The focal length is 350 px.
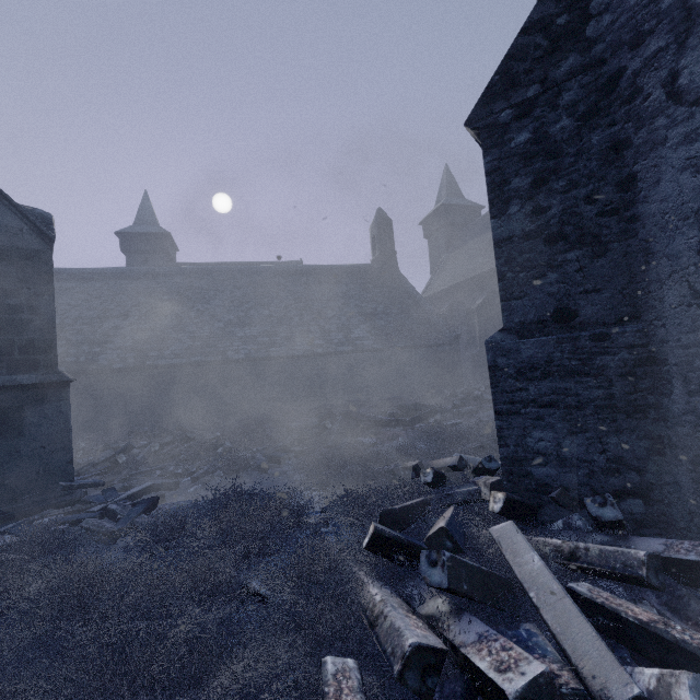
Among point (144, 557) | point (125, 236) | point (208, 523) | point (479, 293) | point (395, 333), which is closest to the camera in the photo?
point (144, 557)

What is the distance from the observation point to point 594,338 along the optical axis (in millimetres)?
3332

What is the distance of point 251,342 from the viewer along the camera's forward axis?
16750 millimetres

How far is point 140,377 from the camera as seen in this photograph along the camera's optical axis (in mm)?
14875

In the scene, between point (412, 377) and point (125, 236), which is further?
point (125, 236)

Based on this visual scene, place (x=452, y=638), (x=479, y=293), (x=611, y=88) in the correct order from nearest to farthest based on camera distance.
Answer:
(x=452, y=638) → (x=611, y=88) → (x=479, y=293)

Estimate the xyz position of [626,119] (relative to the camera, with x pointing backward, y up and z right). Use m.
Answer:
(-3.14, 2.07, 2.48)

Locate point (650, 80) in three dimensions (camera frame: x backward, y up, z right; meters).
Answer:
(-2.94, 2.26, 2.52)

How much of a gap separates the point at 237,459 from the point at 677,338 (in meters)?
7.22

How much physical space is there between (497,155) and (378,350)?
1392 cm

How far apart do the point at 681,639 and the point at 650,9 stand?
180 inches

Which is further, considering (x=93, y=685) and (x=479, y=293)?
(x=479, y=293)

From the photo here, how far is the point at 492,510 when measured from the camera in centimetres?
366

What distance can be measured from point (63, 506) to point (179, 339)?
11.4m

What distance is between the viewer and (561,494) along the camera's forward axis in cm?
349

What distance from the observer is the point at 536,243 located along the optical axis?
3.63 m

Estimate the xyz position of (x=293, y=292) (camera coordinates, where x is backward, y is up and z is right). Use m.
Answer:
(-20.69, 3.39, -3.33)

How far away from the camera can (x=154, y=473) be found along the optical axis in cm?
763

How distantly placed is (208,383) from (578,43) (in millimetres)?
15503

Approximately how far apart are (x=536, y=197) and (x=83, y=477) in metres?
9.20

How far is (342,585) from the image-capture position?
9.73 feet

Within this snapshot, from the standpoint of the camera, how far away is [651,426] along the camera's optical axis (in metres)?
3.10
